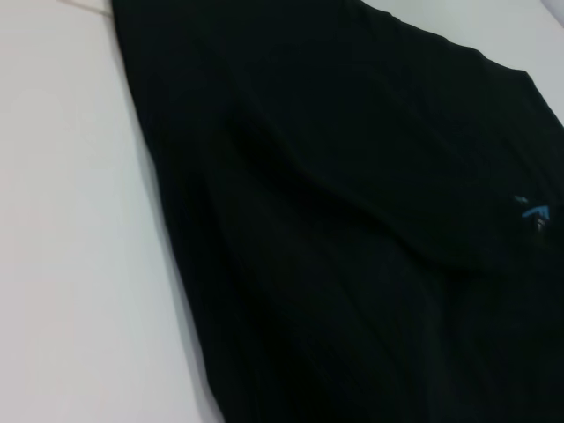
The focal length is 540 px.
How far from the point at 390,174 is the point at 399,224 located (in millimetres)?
46

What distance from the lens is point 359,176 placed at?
0.31m

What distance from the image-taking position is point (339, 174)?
30.2 centimetres

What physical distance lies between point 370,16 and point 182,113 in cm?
27.9

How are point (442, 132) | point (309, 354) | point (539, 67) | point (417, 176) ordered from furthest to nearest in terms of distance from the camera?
point (539, 67) > point (442, 132) > point (417, 176) > point (309, 354)

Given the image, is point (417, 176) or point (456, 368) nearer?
point (456, 368)

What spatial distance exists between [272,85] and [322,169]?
64mm

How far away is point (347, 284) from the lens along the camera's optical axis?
9.60 inches

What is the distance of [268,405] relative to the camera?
0.20 meters

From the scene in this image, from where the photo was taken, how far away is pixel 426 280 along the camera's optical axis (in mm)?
285

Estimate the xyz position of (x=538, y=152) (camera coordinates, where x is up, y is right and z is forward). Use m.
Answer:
(0.058, 0.244, 0.502)

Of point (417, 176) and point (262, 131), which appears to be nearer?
point (262, 131)

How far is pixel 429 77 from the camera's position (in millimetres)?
472

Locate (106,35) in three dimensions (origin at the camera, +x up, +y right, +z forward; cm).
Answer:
(9.4, -8.9, 28.3)

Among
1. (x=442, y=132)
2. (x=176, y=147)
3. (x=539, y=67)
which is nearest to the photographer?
(x=176, y=147)

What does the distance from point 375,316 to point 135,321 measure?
4.16 inches

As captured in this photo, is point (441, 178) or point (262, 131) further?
point (441, 178)

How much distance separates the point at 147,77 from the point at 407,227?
0.534 ft

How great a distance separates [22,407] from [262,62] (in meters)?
0.24

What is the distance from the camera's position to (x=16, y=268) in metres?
0.18

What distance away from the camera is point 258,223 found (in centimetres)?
23.7

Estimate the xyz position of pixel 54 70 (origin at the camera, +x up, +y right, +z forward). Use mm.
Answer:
(66, -101, 248)

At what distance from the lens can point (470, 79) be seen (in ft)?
1.72
